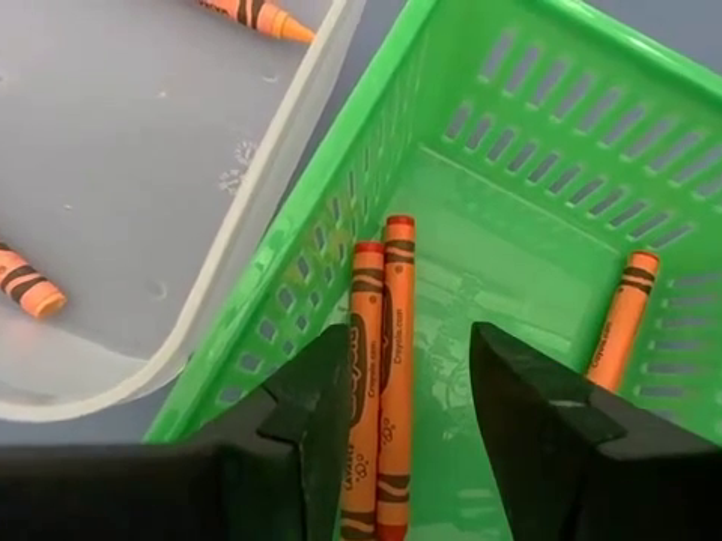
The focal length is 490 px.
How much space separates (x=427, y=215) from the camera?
0.480ft

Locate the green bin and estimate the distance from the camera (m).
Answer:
[670,196], 0.129 m

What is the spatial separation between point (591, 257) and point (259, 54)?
121 mm

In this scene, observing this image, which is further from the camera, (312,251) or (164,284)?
(164,284)

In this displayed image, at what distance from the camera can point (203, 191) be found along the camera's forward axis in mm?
139

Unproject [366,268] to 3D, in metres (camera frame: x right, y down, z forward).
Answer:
(0.001, -0.001, 0.131)

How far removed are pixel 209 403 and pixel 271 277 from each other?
23 mm

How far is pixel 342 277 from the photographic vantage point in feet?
0.447

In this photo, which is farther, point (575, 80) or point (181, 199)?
point (181, 199)

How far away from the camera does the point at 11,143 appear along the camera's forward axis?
0.445 feet

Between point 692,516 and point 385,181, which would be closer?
point 692,516

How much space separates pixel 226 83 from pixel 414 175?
0.208 feet

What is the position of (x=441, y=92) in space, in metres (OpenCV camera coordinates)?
(0.022, -0.048, 0.132)

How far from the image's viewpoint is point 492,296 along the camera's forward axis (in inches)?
5.65

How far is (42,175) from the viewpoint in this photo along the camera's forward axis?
0.135 m

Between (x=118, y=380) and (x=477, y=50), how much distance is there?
0.122 meters

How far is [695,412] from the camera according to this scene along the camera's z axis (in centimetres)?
11.5

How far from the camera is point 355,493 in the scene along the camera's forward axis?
0.117 metres
